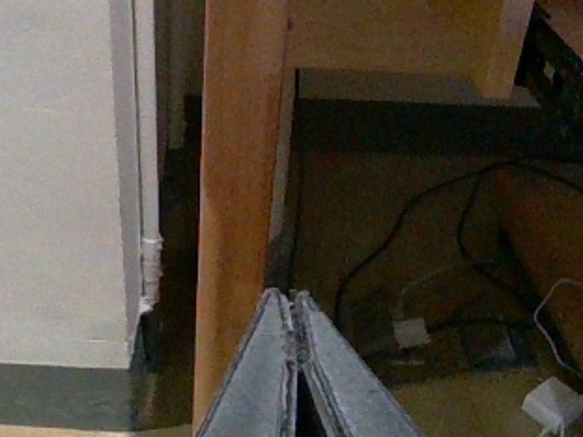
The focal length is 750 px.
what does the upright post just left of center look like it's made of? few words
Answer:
brown wood
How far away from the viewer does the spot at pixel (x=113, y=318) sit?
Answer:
Around 86.6 centimetres
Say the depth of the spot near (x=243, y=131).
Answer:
Around 37.5 centimetres
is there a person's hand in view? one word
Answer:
No
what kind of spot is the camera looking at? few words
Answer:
dim area under furniture, with cables
